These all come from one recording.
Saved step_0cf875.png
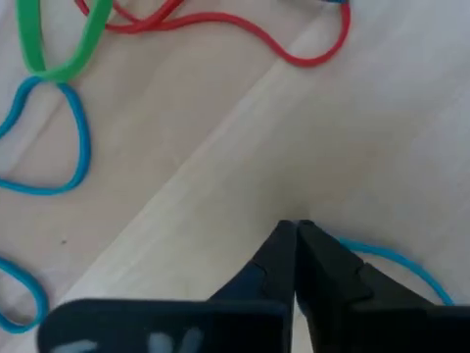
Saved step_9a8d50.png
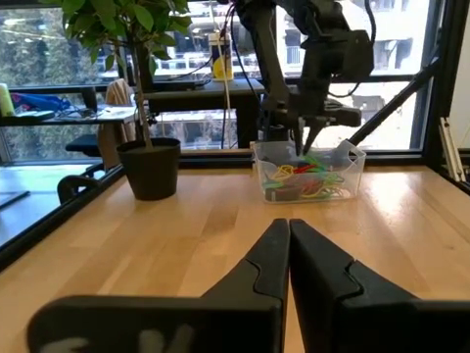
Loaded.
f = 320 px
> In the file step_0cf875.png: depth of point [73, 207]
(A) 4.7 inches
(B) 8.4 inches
(A) 4.7 inches
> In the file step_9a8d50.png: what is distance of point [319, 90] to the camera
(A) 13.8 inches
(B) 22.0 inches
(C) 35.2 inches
(B) 22.0 inches
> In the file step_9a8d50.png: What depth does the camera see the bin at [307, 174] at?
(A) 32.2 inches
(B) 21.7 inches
(B) 21.7 inches
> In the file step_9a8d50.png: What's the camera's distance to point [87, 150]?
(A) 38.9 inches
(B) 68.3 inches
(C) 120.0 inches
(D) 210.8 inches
(C) 120.0 inches
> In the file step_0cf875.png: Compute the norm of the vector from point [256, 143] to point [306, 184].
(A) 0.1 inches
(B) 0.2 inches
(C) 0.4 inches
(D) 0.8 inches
(D) 0.8 inches
